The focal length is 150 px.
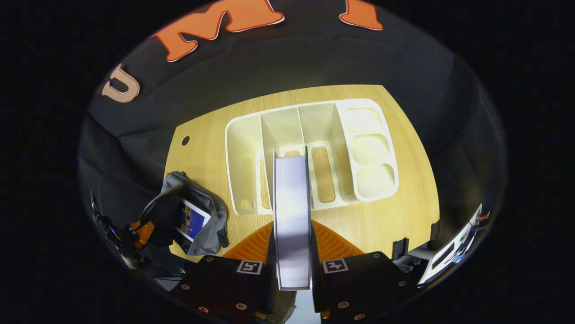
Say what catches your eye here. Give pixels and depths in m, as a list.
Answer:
- white bookshelf (236, 148): 0.343 m
- bag (202, 216): 0.403 m

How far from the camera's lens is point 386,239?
31.0 cm

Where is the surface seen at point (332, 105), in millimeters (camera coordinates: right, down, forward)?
(95, -151, 285)

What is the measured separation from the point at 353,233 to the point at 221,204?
1.385 ft

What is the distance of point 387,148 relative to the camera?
0.827 feet

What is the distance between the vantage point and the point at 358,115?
0.913 ft

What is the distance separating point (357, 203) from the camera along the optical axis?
369 millimetres

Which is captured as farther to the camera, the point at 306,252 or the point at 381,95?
the point at 381,95

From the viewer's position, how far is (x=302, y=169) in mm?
131

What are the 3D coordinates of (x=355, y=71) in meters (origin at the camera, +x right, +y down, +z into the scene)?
(0.264, -0.428, 0.414)

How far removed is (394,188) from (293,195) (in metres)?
0.239

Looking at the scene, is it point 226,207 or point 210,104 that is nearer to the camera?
point 226,207

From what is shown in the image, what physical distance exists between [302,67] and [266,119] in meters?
0.312

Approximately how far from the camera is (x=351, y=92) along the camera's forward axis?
1.699ft

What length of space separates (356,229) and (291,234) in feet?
1.080

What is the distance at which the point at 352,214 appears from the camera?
36.2 centimetres

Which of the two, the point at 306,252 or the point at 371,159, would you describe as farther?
the point at 371,159
